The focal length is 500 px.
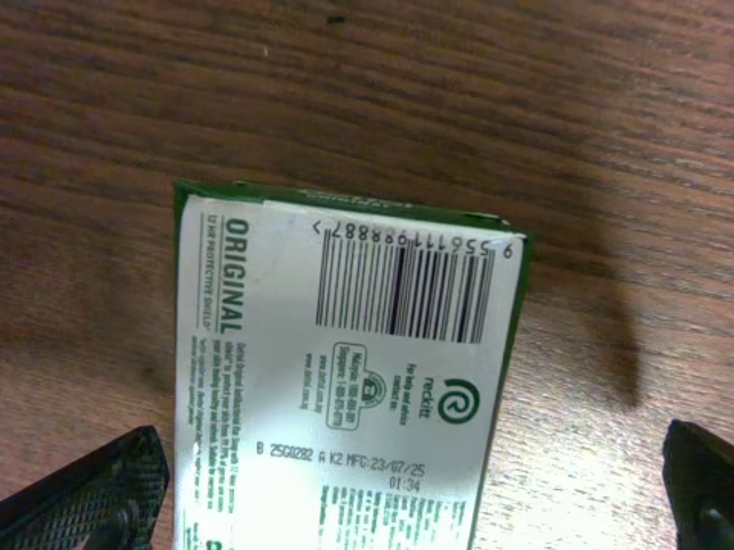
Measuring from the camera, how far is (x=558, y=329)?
0.336 feet

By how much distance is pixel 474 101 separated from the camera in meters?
0.094

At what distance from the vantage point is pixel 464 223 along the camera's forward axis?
0.247 feet

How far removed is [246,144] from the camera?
0.100 m

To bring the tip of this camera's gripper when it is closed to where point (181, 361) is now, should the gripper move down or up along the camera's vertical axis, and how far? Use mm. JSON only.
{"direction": "up", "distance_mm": 21}

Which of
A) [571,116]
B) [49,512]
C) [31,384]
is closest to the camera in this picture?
[49,512]

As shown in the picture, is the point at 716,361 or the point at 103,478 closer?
the point at 103,478

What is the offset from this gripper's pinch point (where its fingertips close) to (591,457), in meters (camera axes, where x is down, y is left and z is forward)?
(0.007, -0.044, 0.013)

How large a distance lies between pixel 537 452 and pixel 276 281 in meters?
0.073

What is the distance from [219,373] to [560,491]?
0.081 metres

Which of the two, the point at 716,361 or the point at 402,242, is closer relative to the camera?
the point at 402,242

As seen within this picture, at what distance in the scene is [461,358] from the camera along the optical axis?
76 mm

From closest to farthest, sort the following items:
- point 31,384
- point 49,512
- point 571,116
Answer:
point 49,512
point 571,116
point 31,384

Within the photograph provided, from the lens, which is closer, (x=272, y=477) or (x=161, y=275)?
(x=272, y=477)

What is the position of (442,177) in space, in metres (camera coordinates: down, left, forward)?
(-0.019, -0.015, 0.098)

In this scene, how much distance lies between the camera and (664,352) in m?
0.101

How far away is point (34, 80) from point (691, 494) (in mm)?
139

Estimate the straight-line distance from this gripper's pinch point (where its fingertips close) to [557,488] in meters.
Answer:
0.043

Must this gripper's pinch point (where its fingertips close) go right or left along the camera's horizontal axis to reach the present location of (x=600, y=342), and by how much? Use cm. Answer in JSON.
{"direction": "right", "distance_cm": 4.3}

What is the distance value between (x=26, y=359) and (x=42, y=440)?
0.020m

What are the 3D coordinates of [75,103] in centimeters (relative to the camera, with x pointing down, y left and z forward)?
(-3.4, 5.7, 10.2)

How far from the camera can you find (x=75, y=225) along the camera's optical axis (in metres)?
0.107

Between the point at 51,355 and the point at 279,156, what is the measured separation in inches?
2.71

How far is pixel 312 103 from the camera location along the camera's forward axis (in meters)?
0.097

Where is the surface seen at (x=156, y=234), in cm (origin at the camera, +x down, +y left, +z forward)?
(-0.8, 4.3, 10.6)

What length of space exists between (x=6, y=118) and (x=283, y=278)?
0.073m

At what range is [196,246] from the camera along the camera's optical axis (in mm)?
77
